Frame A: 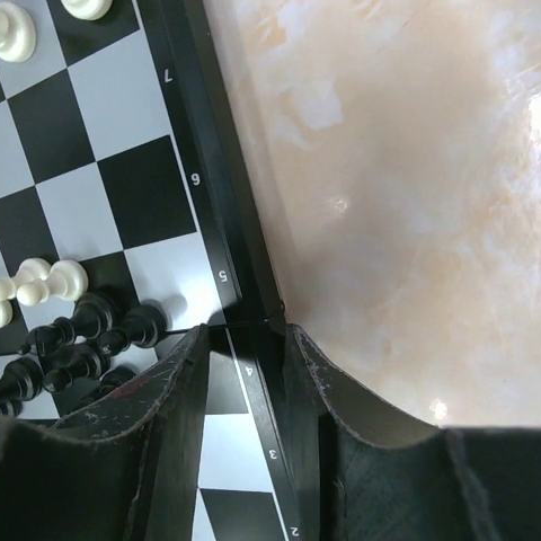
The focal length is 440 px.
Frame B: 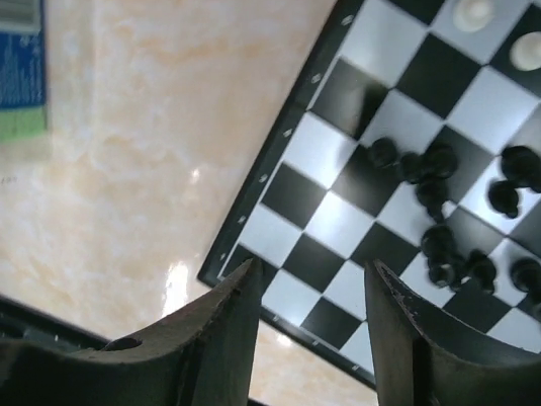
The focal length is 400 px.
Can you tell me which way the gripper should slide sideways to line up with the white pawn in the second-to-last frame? Left
